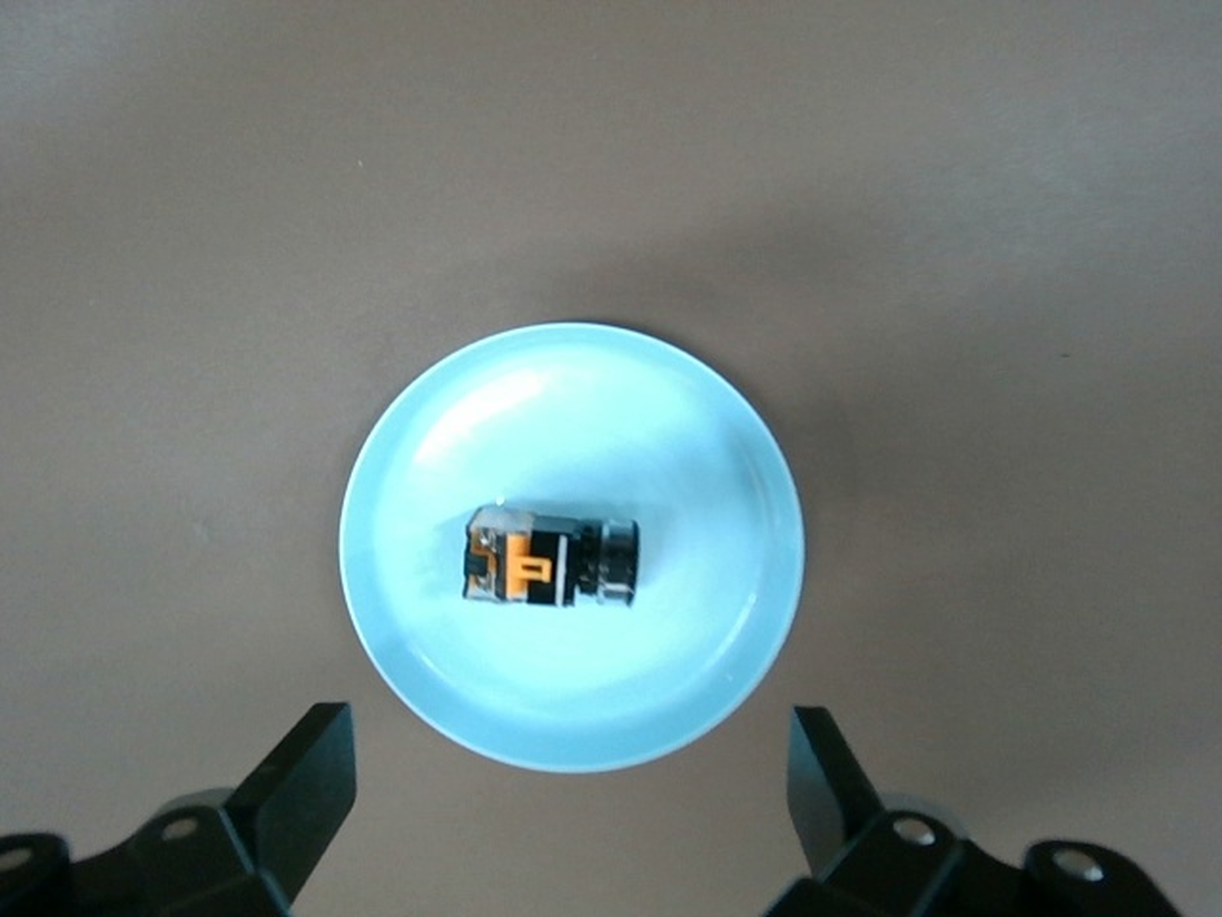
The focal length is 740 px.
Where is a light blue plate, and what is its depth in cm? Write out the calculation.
Pixel: (583, 421)
Opposite edges: (340, 547), (802, 547)
Span in pixels = 802 − 340 = 462 px
True span ≈ 18.4 cm
Depth = focal length × true span / span in pixels = 740 × 18.4 / 462 = 29.5 cm
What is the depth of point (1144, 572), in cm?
31.8
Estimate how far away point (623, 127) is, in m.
0.286
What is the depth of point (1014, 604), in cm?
32.0
